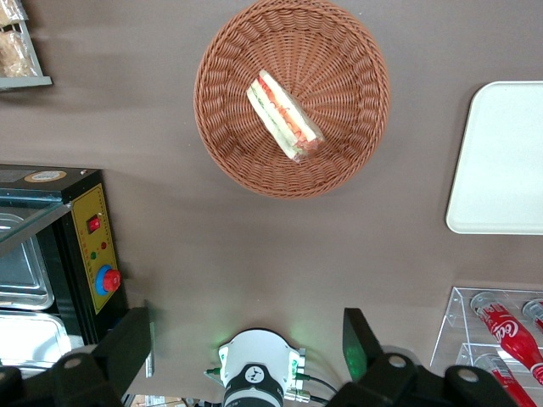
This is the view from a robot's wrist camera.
> What depth does the camera see the spot at <366, 75> at?
[A] 486 mm
[B] 935 mm
[A] 486 mm
> Camera-wise, the spot at <69, 62> or the spot at <442, 347>, which is closer?
[A] the spot at <442, 347>
[B] the spot at <69, 62>
[B] the spot at <69, 62>
> closer one? the spot at <54, 186> / the spot at <103, 359>
[A] the spot at <54, 186>
[B] the spot at <103, 359>
[B] the spot at <103, 359>
> I'd like the distance from the camera to the spot at <201, 245>.
[A] 667 mm
[B] 1803 mm
[C] 2965 mm
[D] 1097 mm
[A] 667 mm
> 360 mm: is the spot at <31, 291> farther than that from the camera?
[A] Yes
[B] No
[A] Yes
> What's the distance between the spot at <31, 291> and the spot at <201, 245>?
[A] 140 mm
[B] 656 mm
[C] 303 mm
[C] 303 mm
